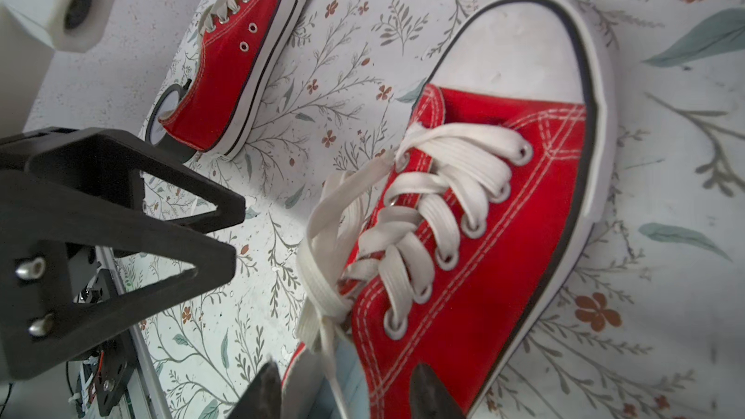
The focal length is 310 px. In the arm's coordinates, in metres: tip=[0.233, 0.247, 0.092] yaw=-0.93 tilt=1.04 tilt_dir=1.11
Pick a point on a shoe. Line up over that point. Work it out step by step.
Shoe: at (462, 255)
Going straight down, the gripper lands at: (363, 380)
Offset right in the image ≈ 0.030 m
Offset up in the image ≈ 0.039 m
Image right, in the arm's axes = (cos(yaw), sin(yaw)) = (cos(-0.93), sin(-0.93)) = (0.598, -0.802)
Image up, in the arm's axes = (-sin(yaw), cos(yaw)) = (0.802, 0.598)
Move = offset right × image right + offset up × image up = 0.030 × (0.598, -0.802) + 0.039 × (0.802, 0.598) = (0.049, -0.001) m
Goal = tip + move = (0.233, 0.247) + (0.049, -0.001) = (0.282, 0.246) m
Distance to move = √(0.049² + (-0.001)²) = 0.049 m
Lined up before moving (within 0.02 m)? 0.049 ≥ 0.02, so no
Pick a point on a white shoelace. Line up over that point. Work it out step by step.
White shoelace: at (226, 3)
Going straight down, the gripper lands at: (363, 380)
Offset right in the image ≈ -0.153 m
Offset up in the image ≈ 0.296 m
Image right, in the arm's axes = (cos(yaw), sin(yaw)) = (cos(-0.93), sin(-0.93)) = (0.598, -0.802)
Image up, in the arm's axes = (-sin(yaw), cos(yaw)) = (0.802, 0.598)
Move = offset right × image right + offset up × image up = -0.153 × (0.598, -0.802) + 0.296 × (0.802, 0.598) = (0.146, 0.300) m
Goal = tip + move = (0.233, 0.247) + (0.146, 0.300) = (0.379, 0.547) m
Distance to move = √(0.146² + 0.300²) = 0.334 m
Lined up before moving (within 0.02 m)? 0.334 ≥ 0.02, so no
